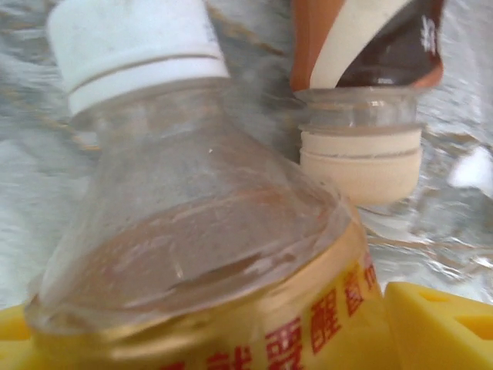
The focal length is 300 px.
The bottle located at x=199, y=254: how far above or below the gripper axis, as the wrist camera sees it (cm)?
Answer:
2.9cm up.
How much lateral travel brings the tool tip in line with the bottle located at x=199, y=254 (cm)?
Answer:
1.2cm left.
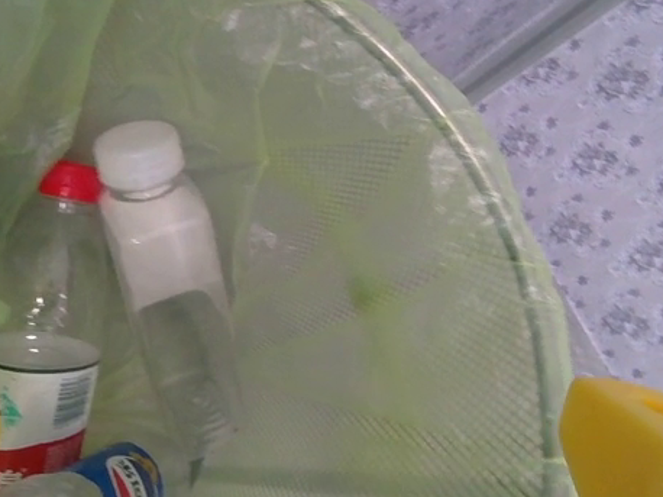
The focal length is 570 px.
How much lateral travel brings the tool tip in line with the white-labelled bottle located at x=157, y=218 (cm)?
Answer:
5.7cm left.
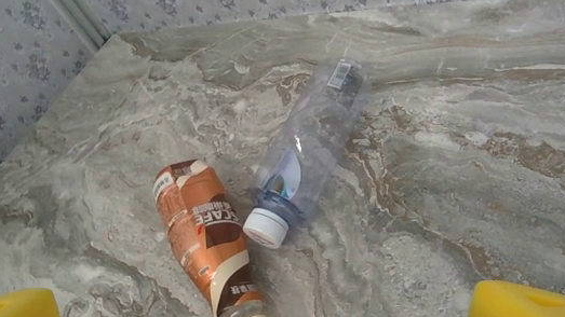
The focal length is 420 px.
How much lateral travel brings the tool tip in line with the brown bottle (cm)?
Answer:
3.9cm left.
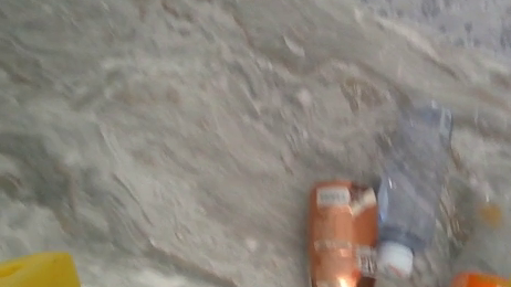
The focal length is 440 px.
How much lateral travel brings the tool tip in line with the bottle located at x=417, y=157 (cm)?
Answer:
12.3cm right.
